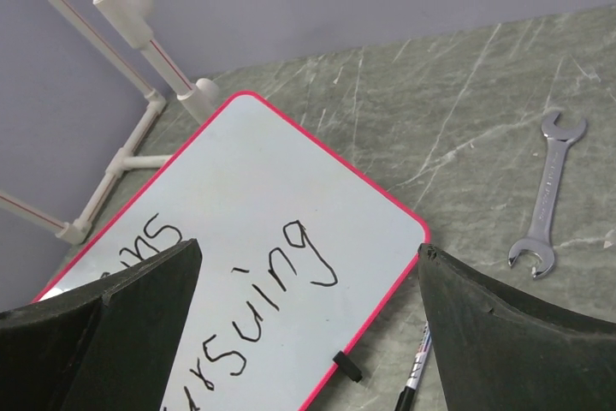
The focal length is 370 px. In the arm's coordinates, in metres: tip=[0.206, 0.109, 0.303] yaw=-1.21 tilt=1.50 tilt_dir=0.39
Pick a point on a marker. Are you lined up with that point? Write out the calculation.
Marker: at (413, 378)
Spot straight below the gripper: (440, 381)
Offset right in the image ≈ -0.025 m
Offset up in the image ≈ 0.003 m
Image right, in the arm's axes = (cos(yaw), sin(yaw)) = (cos(-1.21), sin(-1.21)) = (0.353, -0.936)
Image up, in the arm's axes = (-sin(yaw), cos(yaw)) = (0.936, 0.353)
Move = offset right · image right + offset up · image up = -0.025 · (0.353, -0.936) + 0.003 · (0.936, 0.353) = (-0.006, 0.024) m
Target = tip + move = (0.206, 0.109) + (-0.006, 0.024) = (0.200, 0.133) m
Distance to move = √((-0.006)² + 0.024²) = 0.025 m
Lined up (within 0.02 m)? 0.025 ≥ 0.02, so no
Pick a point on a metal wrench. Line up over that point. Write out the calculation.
Metal wrench: at (562, 137)
Spot straight below the gripper: (440, 381)
Offset right in the image ≈ 0.193 m
Offset up in the image ≈ 0.253 m
Image right, in the arm's axes = (cos(yaw), sin(yaw)) = (cos(-1.21), sin(-1.21)) = (0.353, -0.936)
Image up, in the arm's axes = (-sin(yaw), cos(yaw)) = (0.936, 0.353)
Move = offset right · image right + offset up · image up = 0.193 · (0.353, -0.936) + 0.253 · (0.936, 0.353) = (0.305, -0.091) m
Target = tip + move = (0.206, 0.109) + (0.305, -0.091) = (0.511, 0.018) m
Distance to move = √(0.305² + (-0.091)²) = 0.318 m
Lined up before the move (within 0.02 m)? 0.318 ≥ 0.02, so no
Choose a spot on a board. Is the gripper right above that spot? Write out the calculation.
Board: at (310, 239)
Spot straight below the gripper: (440, 381)
Offset right in the image ≈ -0.104 m
Offset up in the image ≈ 0.142 m
Image right, in the arm's axes = (cos(yaw), sin(yaw)) = (cos(-1.21), sin(-1.21)) = (0.353, -0.936)
Image up, in the arm's axes = (-sin(yaw), cos(yaw)) = (0.936, 0.353)
Move = offset right · image right + offset up · image up = -0.104 · (0.353, -0.936) + 0.142 · (0.936, 0.353) = (0.096, 0.147) m
Target = tip + move = (0.206, 0.109) + (0.096, 0.147) = (0.302, 0.256) m
Distance to move = √(0.096² + 0.147²) = 0.176 m
Lined up (within 0.02 m)? 0.176 ≥ 0.02, so no
